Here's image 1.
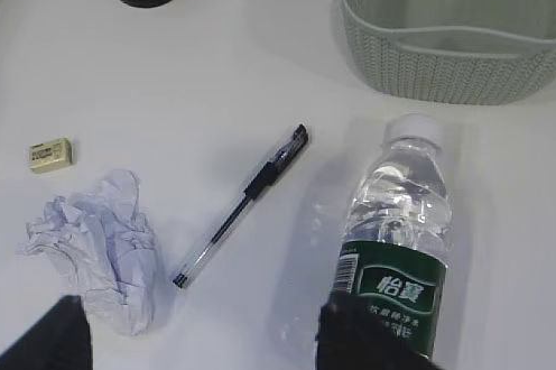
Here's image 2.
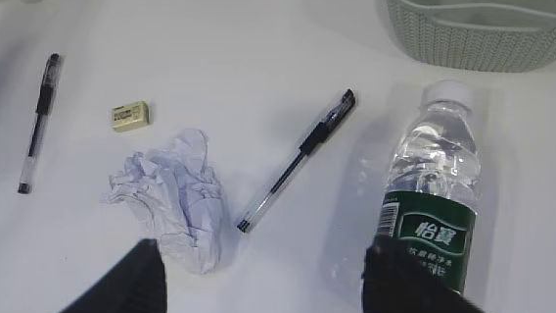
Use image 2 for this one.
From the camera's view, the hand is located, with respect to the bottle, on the left.
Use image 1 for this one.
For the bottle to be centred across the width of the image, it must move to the left.
